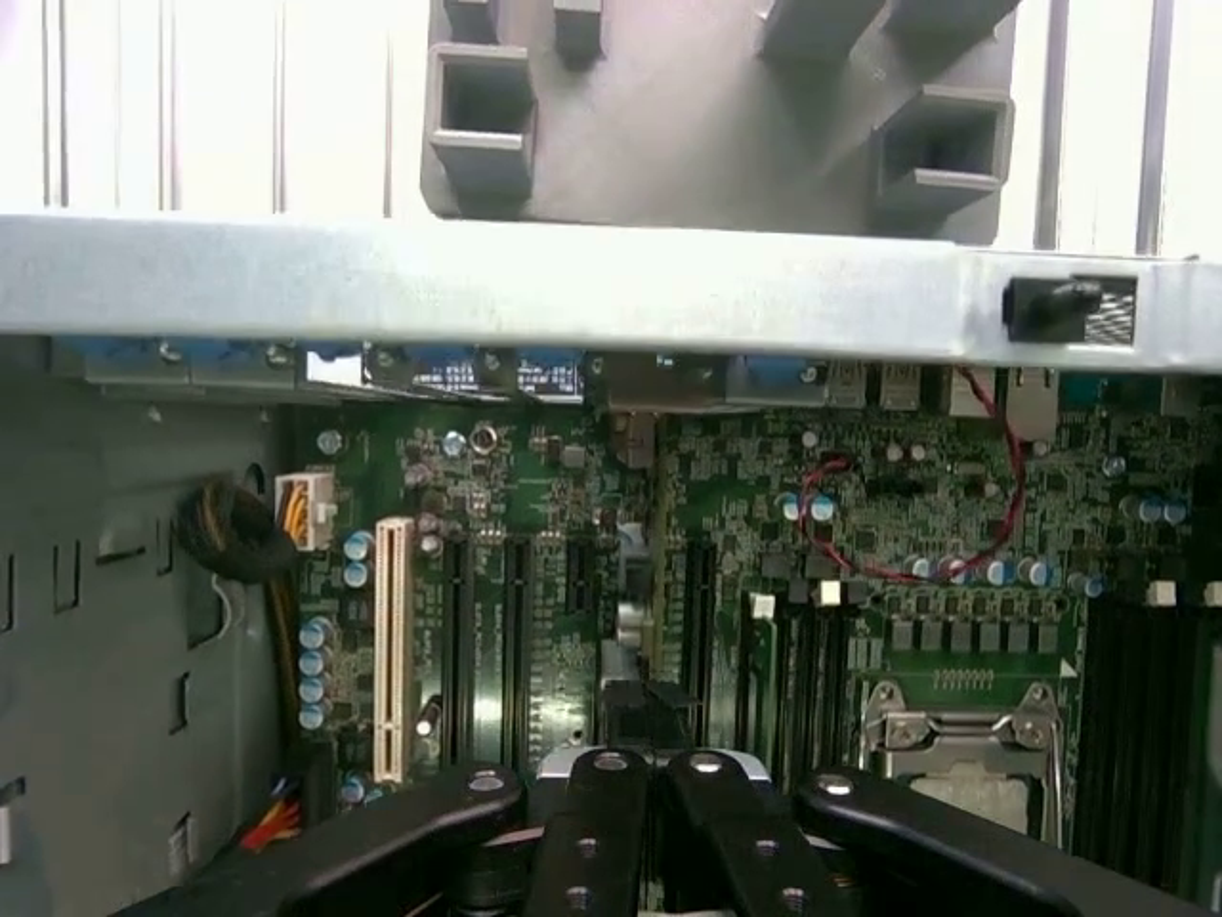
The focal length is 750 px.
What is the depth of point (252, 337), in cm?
10.2
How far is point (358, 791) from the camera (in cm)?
25.2
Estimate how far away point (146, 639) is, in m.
0.180
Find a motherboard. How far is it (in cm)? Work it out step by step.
Location: (863, 602)
Edge pixels: (299, 573), (1093, 611)
Apparent size = √((1093 − 299)² + (611 − 573)²) = 795 px
Physical size ≈ 27.7 cm
Distance from the camera = focal length × physical size ÷ apparent size = 750 × 27.7 ÷ 795 = 26.1 cm
